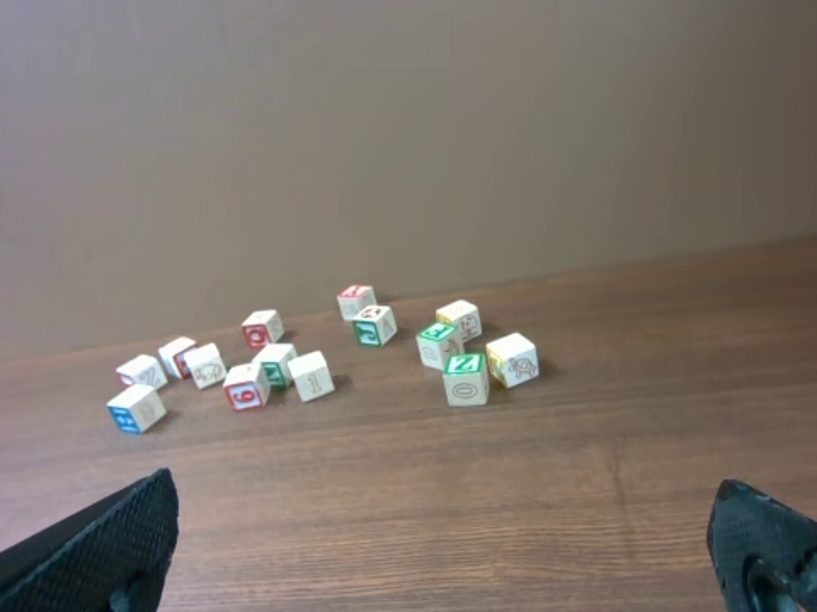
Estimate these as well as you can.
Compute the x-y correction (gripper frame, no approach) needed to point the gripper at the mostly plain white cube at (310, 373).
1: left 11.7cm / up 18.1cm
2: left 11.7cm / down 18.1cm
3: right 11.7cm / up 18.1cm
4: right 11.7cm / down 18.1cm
2: left 11.7cm / down 18.1cm

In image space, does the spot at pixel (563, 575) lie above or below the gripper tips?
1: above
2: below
2: below

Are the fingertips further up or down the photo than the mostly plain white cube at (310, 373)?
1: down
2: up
1: down

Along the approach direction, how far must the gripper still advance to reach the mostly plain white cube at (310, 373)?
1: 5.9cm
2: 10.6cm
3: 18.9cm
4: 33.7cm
4: 33.7cm

